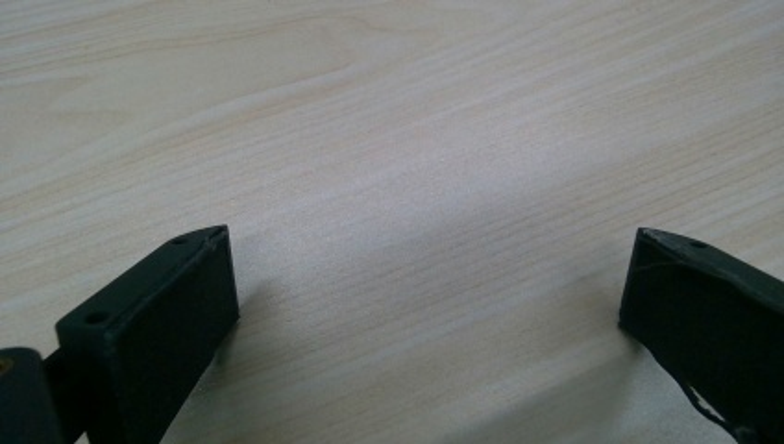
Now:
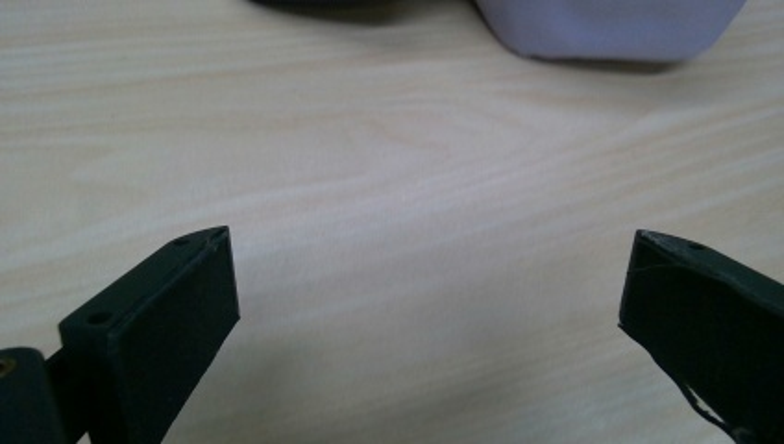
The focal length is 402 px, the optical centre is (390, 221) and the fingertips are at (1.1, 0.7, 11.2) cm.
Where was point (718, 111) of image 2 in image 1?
out of view
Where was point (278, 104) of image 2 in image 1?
[252, 14]
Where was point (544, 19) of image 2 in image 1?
out of view
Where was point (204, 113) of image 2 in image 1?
[178, 33]
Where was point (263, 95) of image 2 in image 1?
[236, 8]
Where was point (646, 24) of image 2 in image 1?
out of view
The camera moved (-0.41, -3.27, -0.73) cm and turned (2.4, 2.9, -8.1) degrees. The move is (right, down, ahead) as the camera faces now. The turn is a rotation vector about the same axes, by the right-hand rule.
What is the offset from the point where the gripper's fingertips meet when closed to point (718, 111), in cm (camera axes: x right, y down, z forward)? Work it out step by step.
Match in image 1: out of view, so can't triangulate
Depth by eye ≈ 18.9 cm
Right of the camera ≈ 15.6 cm
Down from the camera ≈ -5.2 cm
Offset = (right, down, depth) - fingertips = (15.6, -5.2, 18.9) - (1.1, 0.7, 11.2) = (14.5, -5.9, 7.7) cm
Between the fingers? no
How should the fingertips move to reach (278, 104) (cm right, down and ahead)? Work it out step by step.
Match in image 1: (252, 14)
Lens distortion: small
Without the rotation = (252, 14) rotated by (-2.4, -2.9, 8.1) degrees = (262, 13)
Parallax in y = 13 - 104 = -91 px
Pixels from centre = 13 - 221 = -208 px
Depth = (focal length × move down - pixels from centre × move ahead) / parallax = (402 × (-3.27) - (-208) × (-0.73)) / (-91) = (-1314.54 - 151.84) / (-91) = -1466.38 / (-91) = 16.1 cm
Right of the camera = (x - centre x) × depth / focal length = (278 - 390) × 16.1 / 402 = -4.5 cm
Down from the camera = (y - centre y) × depth / focal length = (104 - 221) × 16.1 / 402 = -4.7 cm
Offset = (right, down, depth) - fingertips = (-4.5, -4.7, 16.1) - (1.1, 0.7, 11.2) = (-5.6, -5.4, 4.9) cm
Between the fingers? no
